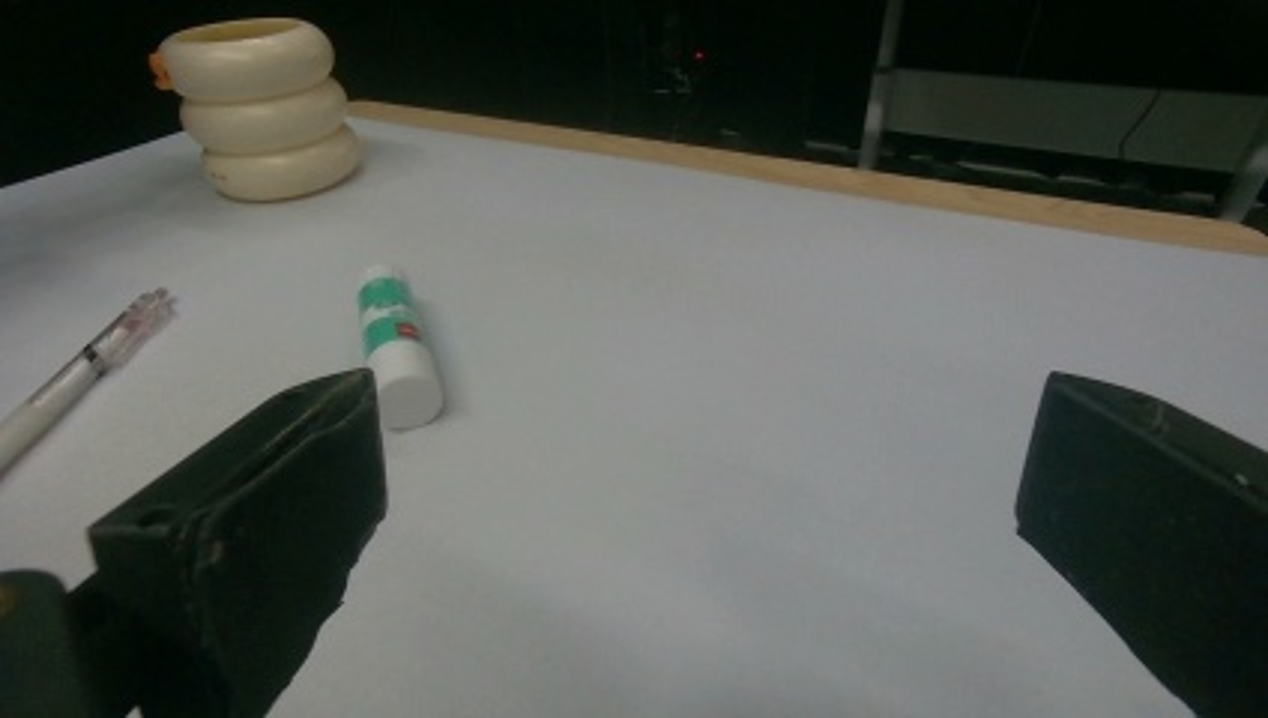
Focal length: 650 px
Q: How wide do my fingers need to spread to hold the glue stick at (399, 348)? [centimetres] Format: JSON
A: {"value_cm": 2.2}
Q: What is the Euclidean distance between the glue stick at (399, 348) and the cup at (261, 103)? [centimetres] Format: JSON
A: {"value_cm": 25.7}
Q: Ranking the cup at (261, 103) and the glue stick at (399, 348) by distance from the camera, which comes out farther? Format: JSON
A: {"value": "cup"}
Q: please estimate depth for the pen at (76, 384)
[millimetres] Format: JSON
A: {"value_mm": 273}
